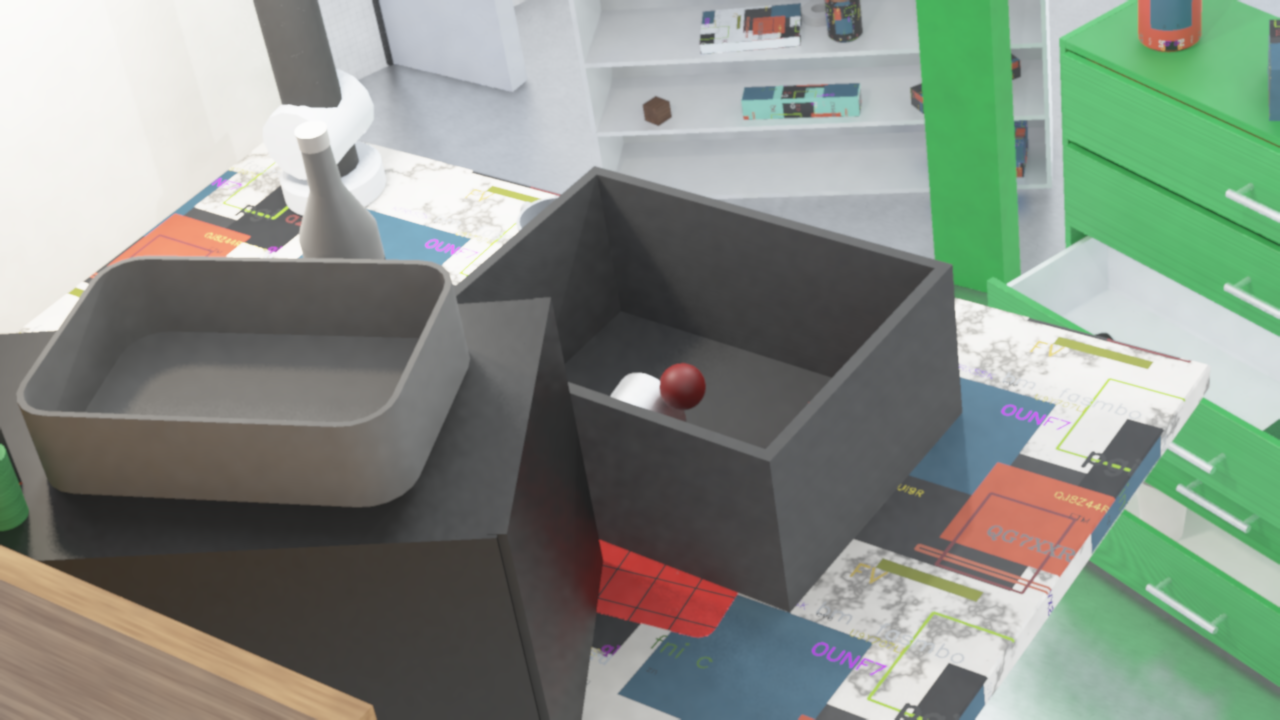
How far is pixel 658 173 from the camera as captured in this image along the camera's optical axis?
13.973 ft

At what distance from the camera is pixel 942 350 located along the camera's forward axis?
2.06m

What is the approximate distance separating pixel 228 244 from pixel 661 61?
5.279 ft

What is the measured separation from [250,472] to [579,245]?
24.66 inches

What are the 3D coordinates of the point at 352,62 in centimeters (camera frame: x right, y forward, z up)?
(-59.0, 468.8, 61.1)

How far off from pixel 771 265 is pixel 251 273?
54.1 cm

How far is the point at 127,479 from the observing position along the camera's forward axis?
1720 millimetres

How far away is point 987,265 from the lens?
379.7cm

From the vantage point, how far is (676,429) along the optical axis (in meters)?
1.90

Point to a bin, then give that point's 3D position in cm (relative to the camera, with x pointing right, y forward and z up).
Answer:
[248,369], at (-31.4, 183.4, -0.8)

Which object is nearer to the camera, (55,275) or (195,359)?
(195,359)

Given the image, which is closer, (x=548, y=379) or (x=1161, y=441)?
(x=548, y=379)

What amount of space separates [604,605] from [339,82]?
0.80m

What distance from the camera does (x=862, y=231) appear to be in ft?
13.23

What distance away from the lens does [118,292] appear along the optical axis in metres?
1.86

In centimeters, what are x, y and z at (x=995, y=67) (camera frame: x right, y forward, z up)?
(55.4, 355.6, 45.5)

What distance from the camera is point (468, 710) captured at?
5.732 ft

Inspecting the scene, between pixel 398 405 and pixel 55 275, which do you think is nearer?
pixel 398 405
